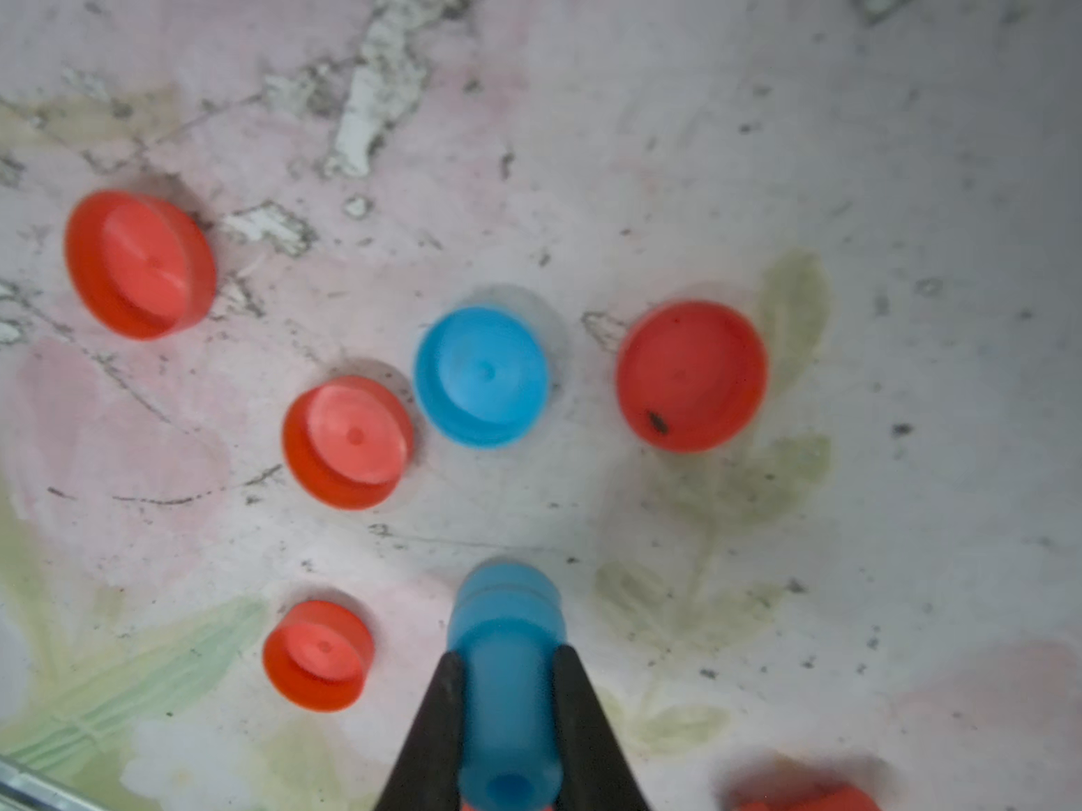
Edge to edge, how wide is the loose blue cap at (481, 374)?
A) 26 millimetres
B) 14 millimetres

A

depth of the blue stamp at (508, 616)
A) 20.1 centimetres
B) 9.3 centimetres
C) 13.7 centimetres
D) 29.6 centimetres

B

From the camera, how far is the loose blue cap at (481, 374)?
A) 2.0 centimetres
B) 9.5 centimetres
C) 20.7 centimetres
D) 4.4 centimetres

B

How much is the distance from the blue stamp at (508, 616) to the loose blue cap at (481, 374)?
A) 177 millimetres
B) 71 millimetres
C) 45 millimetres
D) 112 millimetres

C

